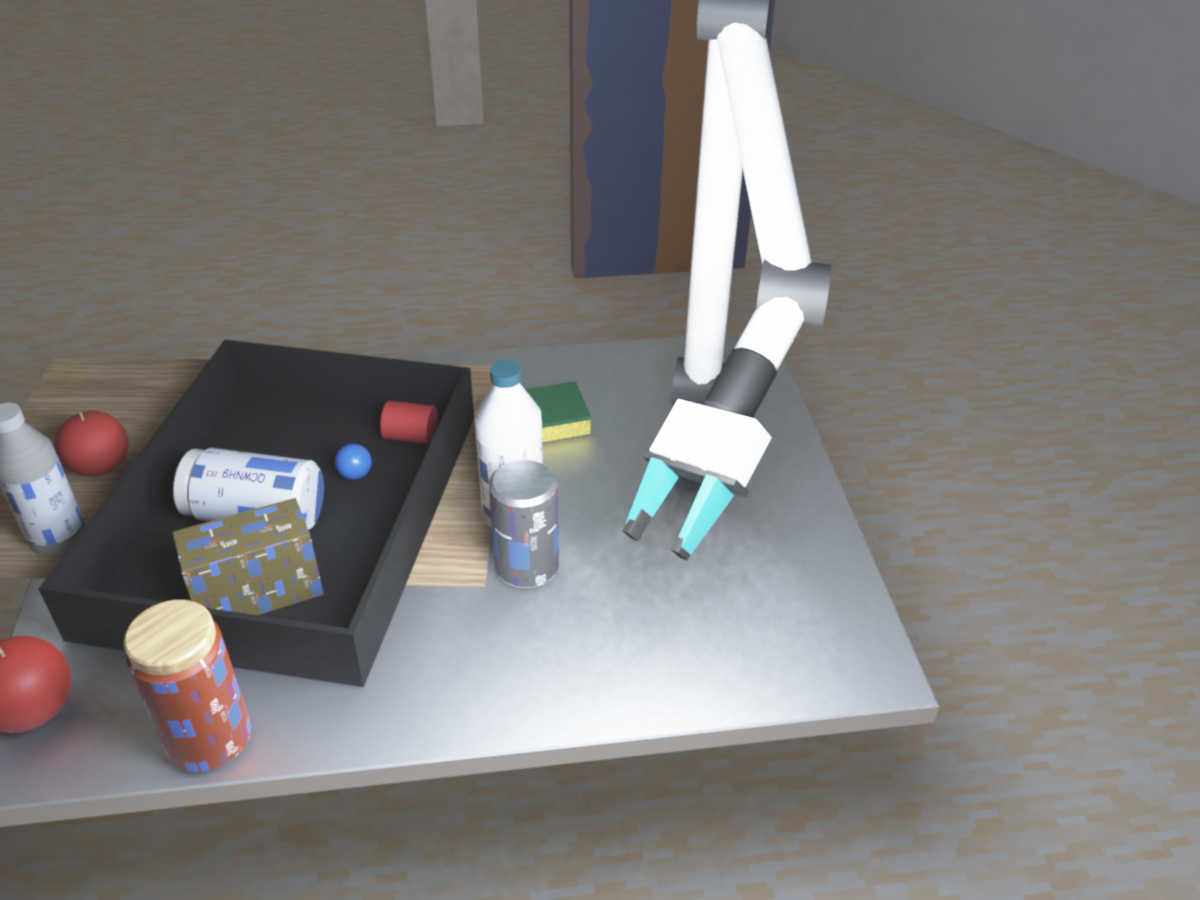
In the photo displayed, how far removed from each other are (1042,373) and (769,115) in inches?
69.67

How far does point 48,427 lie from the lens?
1289 mm

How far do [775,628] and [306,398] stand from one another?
2.075ft

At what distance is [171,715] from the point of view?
88.7cm

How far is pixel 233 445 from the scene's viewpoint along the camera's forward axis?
1264 millimetres

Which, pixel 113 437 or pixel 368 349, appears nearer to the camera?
pixel 113 437

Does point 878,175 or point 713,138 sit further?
point 878,175

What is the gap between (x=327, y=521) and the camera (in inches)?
46.18

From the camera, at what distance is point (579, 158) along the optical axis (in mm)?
2514

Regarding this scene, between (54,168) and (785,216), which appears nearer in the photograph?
(785,216)

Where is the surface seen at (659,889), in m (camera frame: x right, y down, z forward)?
(0.083, 0.615, 1.533)

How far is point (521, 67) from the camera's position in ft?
12.238

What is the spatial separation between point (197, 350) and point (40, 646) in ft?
5.333

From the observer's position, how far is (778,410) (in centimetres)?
133.2

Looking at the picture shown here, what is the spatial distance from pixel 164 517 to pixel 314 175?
7.070ft

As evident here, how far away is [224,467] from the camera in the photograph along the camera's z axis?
1122mm

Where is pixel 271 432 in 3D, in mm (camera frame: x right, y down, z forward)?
(-384, -20, 1283)
